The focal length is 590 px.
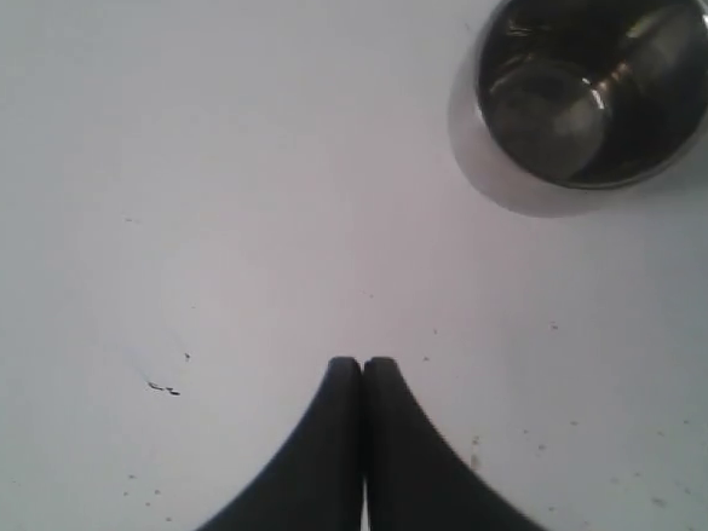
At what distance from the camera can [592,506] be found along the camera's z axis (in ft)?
0.784

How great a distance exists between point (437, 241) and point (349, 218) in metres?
0.038

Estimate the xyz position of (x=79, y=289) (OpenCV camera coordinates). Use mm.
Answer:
(-118, 10, 258)

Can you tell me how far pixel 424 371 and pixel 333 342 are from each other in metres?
0.039

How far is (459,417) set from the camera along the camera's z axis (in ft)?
0.799

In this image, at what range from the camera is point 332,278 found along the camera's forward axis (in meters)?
0.248

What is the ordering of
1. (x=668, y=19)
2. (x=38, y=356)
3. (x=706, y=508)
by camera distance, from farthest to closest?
(x=38, y=356)
(x=706, y=508)
(x=668, y=19)

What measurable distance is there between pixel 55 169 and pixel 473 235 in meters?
0.182

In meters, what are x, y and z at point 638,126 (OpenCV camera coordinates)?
(0.101, -0.050, 0.212)

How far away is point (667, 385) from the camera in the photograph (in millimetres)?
236

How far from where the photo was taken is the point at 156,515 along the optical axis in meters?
0.254

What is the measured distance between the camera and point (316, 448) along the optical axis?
0.083 meters

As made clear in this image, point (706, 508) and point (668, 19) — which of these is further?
point (706, 508)

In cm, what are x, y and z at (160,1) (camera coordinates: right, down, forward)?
(-8.4, -11.5, 25.6)

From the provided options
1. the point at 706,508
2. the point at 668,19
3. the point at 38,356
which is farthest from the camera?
the point at 38,356

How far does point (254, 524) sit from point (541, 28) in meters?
0.190

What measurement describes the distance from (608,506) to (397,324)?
0.351ft

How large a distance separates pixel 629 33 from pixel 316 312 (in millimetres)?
152

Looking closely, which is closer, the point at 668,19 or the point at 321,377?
the point at 668,19

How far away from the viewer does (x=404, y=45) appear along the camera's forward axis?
24.6cm

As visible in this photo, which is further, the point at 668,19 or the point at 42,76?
the point at 42,76

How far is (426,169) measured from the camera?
24.5 centimetres

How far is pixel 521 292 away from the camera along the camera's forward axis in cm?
24.1
